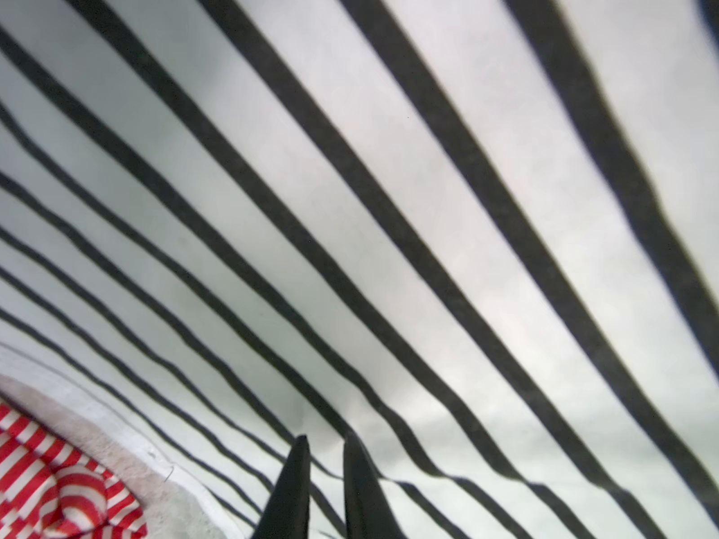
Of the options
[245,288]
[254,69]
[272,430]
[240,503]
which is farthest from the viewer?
[240,503]

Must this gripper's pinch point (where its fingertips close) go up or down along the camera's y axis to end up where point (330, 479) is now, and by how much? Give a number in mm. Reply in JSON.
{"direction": "down", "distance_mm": 26}

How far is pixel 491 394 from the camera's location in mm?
91

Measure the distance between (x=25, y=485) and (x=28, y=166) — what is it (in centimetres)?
13.6

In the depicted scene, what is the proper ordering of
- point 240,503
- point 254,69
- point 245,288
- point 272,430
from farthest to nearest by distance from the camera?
1. point 240,503
2. point 272,430
3. point 245,288
4. point 254,69

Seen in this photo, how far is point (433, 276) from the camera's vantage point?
7.6cm

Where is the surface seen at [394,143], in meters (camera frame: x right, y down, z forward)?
(0.007, -0.024, 0.063)

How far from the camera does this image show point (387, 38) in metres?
0.055

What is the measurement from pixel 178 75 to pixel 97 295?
72mm

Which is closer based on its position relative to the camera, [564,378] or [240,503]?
[564,378]

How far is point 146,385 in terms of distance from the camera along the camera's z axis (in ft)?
0.351

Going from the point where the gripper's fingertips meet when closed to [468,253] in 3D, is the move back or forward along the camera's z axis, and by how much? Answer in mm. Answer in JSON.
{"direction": "back", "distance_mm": 20}

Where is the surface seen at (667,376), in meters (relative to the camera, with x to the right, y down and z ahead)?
(0.074, 0.024, 0.082)

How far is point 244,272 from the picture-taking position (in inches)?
3.15

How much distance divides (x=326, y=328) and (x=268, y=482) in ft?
0.286

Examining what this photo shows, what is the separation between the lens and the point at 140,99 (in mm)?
63

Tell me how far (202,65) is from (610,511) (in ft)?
0.549

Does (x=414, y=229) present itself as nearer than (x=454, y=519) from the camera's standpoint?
Yes

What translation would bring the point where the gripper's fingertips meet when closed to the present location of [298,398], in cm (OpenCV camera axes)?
(-0.9, -1.2, 0.8)

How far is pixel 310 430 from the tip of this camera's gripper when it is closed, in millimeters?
16

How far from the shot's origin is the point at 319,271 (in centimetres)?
7.8

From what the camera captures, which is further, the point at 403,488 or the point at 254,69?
the point at 403,488

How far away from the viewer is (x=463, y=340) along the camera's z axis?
8.3cm

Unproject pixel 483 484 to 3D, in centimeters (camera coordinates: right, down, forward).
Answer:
(4.2, 7.0, 10.9)

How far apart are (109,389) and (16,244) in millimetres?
60

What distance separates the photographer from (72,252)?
0.083m

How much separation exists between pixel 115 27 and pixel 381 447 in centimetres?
12.9
